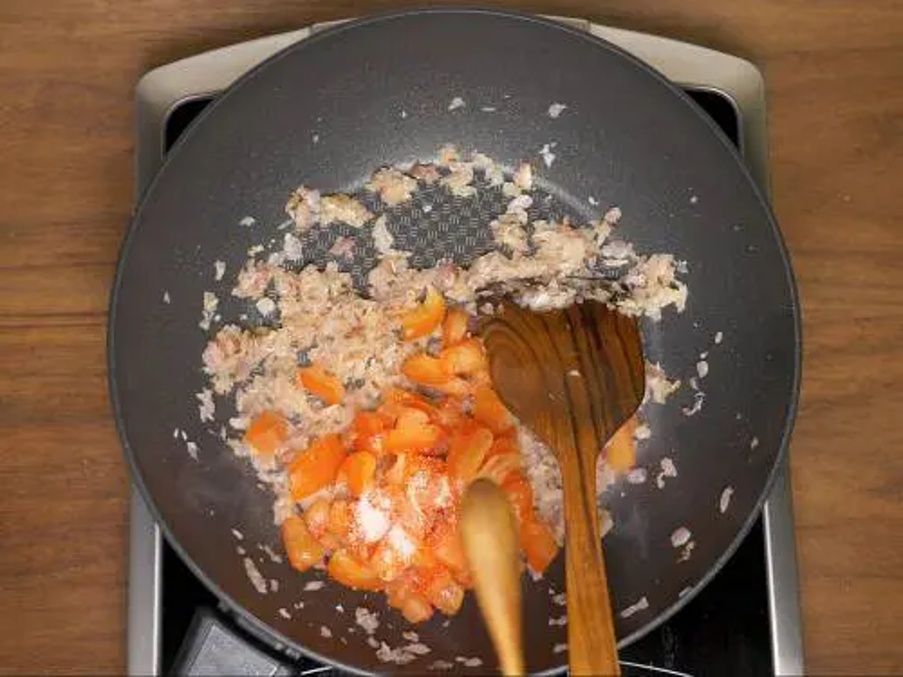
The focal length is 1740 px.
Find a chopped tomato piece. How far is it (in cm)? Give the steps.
Position in the image: (316, 466)
Endpoints: (291, 495), (340, 439)
Size in the image = √((340 − 291)² + (495 − 439)²) = 74 px
Actual size ≈ 3.2 cm
Distance from the camera = focal length × actual size ÷ size in the image = 1740 × 3.2 ÷ 74 = 75.2 cm
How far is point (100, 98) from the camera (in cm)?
78.3
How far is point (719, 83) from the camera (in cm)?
77.0
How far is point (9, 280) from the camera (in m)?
0.768
